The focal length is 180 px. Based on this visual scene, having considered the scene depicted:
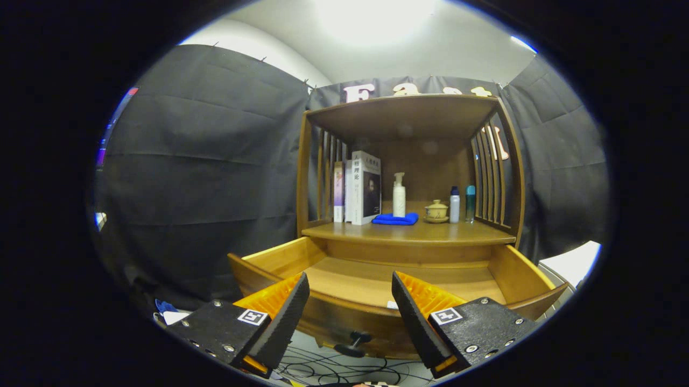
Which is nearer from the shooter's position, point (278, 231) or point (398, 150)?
point (398, 150)

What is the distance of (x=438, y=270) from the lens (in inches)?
15.04

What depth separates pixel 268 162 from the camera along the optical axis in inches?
38.47

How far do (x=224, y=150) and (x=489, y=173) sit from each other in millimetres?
1156

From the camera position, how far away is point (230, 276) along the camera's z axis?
716 mm

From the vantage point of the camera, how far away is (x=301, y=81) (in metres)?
1.272

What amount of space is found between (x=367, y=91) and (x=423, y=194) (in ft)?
4.161

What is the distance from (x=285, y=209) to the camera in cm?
103.5

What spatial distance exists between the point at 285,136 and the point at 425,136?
0.916 metres

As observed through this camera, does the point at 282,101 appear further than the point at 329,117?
Yes

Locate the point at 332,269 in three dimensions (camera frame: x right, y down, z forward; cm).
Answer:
(-4.3, 20.8, 42.9)

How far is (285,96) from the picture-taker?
110.7 centimetres

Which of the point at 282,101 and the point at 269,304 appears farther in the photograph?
the point at 282,101

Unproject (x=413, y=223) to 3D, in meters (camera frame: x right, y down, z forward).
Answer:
(0.202, 0.084, 0.524)

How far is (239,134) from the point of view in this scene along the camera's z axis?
0.797m

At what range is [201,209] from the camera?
2.065 feet

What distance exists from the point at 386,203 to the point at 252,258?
0.553 metres

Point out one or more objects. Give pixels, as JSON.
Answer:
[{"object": "drawer knob", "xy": [354, 339]}]
